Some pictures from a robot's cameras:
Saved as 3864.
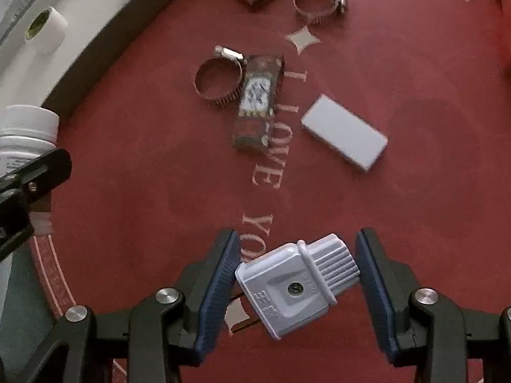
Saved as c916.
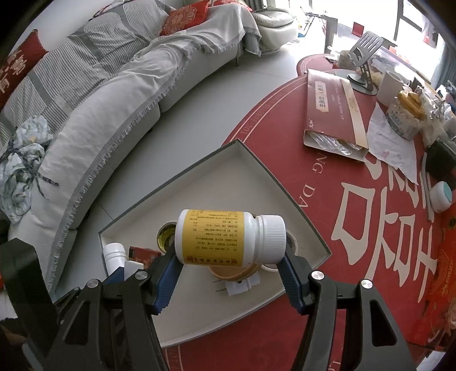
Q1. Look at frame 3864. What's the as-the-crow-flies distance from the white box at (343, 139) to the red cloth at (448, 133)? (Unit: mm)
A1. Close to 72 millimeters.

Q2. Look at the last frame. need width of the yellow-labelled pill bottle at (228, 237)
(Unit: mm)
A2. Somewhere near 32 millimeters.

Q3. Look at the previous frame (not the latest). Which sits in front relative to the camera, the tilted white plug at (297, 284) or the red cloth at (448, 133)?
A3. The tilted white plug is nearer the lens.

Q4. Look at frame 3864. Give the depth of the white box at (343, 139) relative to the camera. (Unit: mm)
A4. The depth is 187 millimeters.

